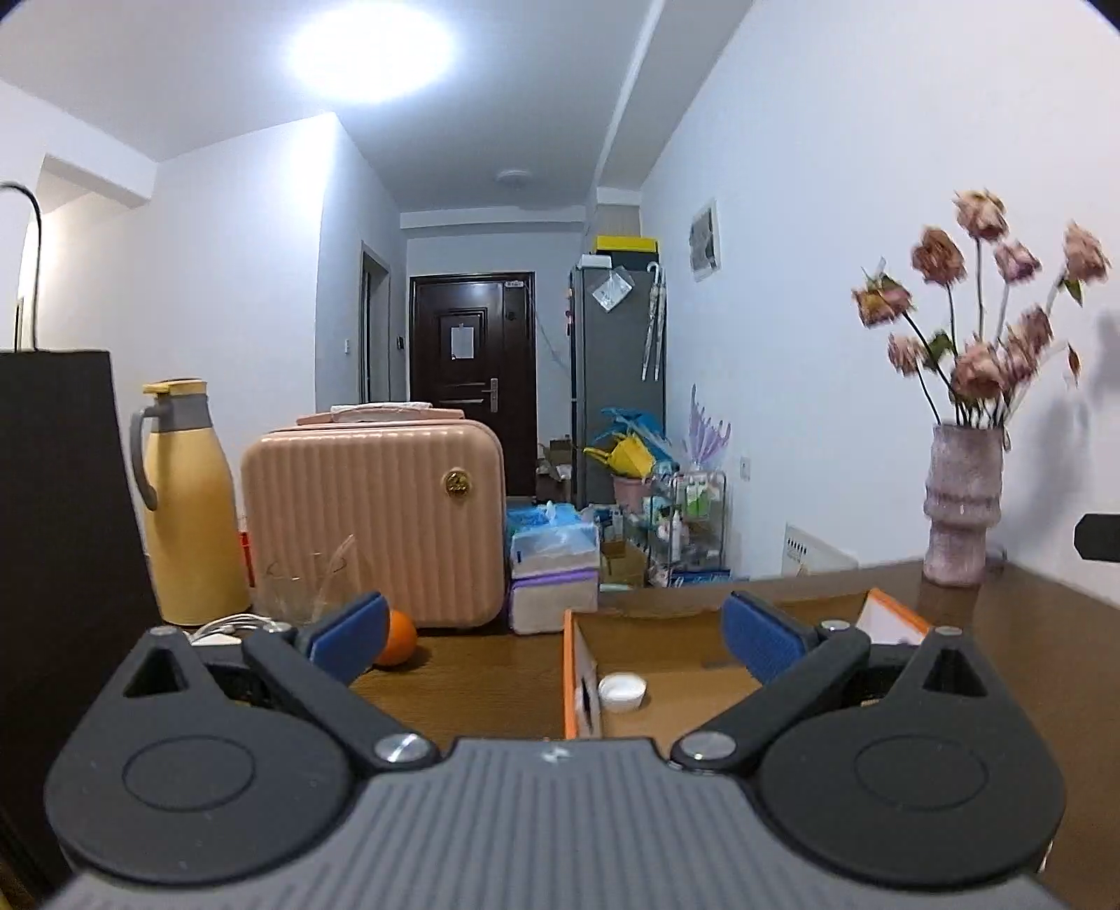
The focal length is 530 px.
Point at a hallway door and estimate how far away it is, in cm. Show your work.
Position in the image: (472, 381)
Endpoints: (410, 386), (536, 383)
Size in pixels = sqrt((536 - 410)^2 + (386 - 383)^2) = 126 px
Real size: about 118.9 cm
Depth = focal length * real size / size in pixels = 530 * 118.9 / 126 = 500.1 cm
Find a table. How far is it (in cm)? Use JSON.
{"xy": [476, 683], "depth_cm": 47.6}
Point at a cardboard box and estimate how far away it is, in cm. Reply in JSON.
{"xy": [700, 692], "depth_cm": 44.8}
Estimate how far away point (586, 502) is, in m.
3.358
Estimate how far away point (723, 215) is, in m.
2.043
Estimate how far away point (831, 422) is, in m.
1.371
